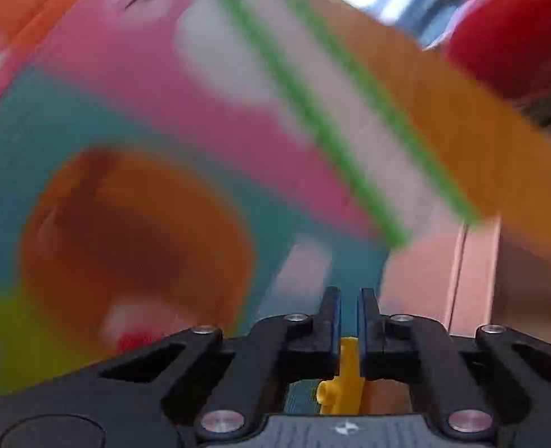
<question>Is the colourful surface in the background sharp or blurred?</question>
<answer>Blurred</answer>
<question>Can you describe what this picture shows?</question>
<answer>A black gripper is at the bottom of a close-up view, with a small yellow object by its fingers, a pinkish box-like object on the right, and a blurry, colourful printed surface behind.</answer>
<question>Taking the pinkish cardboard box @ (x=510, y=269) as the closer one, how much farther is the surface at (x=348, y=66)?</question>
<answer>about 5.9 centimeters</answer>
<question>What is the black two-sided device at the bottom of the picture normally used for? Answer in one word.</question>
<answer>Gripping</answer>
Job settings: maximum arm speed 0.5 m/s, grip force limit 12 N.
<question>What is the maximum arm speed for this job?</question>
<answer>The maximum arm speed is 0.5 m/s.</answer>
